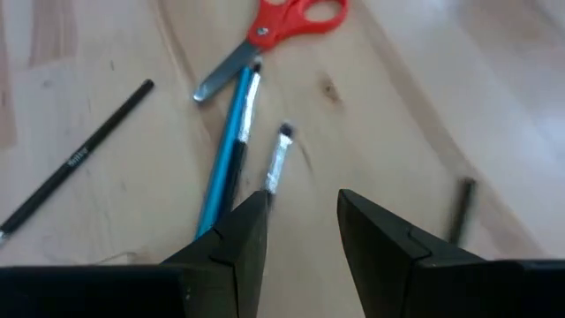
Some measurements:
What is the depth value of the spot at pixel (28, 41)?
18.4 cm
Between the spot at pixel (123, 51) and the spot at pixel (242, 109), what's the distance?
9.0 cm
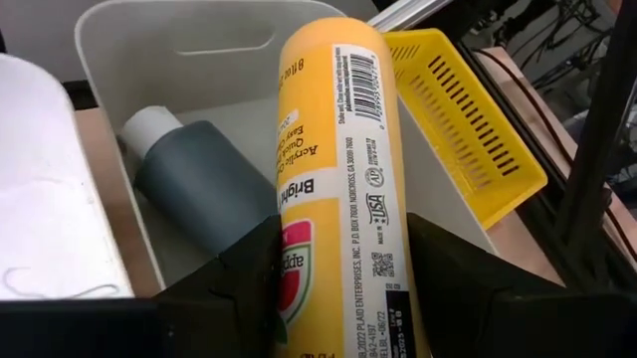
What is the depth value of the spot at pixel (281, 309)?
8.6 cm
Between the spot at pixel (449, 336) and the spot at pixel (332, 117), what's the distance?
6.7 cm
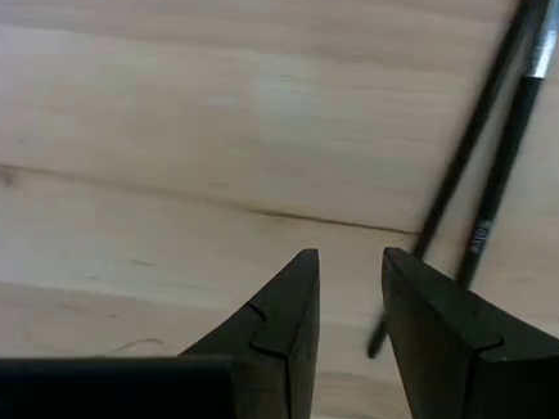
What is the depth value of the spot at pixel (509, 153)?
12.0 cm
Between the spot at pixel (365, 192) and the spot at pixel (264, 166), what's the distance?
3.4 cm
